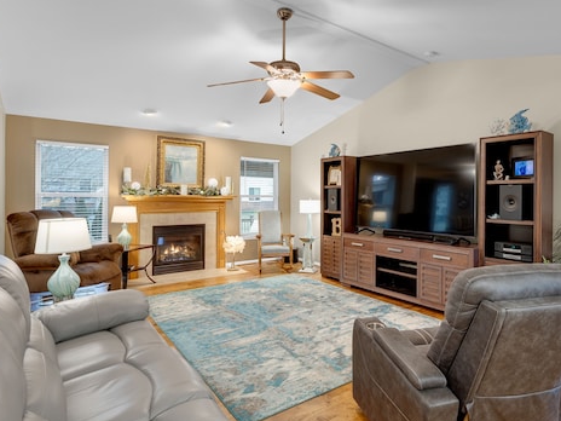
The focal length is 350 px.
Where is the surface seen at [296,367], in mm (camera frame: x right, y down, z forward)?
(136, 1188, 2722)

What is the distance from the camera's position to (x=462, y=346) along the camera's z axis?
1.46 meters

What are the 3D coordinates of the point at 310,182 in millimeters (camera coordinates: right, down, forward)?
(597, -553, 6810)

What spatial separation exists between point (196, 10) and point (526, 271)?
3.16 m

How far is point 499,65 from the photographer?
369 centimetres

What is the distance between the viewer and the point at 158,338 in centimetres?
220

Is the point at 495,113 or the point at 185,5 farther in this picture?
the point at 495,113

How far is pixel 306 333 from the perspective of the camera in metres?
3.36

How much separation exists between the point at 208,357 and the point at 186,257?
3591 mm

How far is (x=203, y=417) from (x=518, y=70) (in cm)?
421

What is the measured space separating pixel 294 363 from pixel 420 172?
283 centimetres

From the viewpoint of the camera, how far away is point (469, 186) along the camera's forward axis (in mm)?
3757

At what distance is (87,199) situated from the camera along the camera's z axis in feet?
18.6

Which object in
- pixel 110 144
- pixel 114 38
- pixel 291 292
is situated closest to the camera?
pixel 114 38

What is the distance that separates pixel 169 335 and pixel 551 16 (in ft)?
13.6

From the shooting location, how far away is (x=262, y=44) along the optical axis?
12.0 ft

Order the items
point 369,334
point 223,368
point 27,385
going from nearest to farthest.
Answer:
point 27,385 < point 369,334 < point 223,368

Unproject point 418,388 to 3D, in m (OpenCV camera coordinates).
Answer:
(0.59, 0.76, 1.48)

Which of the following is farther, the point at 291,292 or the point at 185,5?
the point at 291,292

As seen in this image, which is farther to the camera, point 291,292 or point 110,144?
point 110,144

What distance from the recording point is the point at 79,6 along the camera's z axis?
119 inches

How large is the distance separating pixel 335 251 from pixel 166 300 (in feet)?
8.24

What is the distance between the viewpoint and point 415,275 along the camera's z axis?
166 inches
